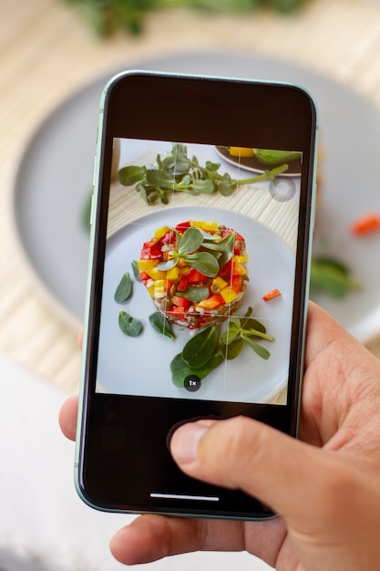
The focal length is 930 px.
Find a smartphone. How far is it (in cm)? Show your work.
Location: (192, 278)
Opposite edges: (156, 512), (221, 81)
Apparent size = sqrt((221 - 156)**2 + (512 - 81)**2) = 436 px
Physical size ~ 14.8 cm
Distance from the camera = focal length * physical size / apparent size = 930 * 14.8 / 436 = 31.6 cm
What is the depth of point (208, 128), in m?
0.319
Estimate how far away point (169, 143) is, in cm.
31.9
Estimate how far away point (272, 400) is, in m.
0.311
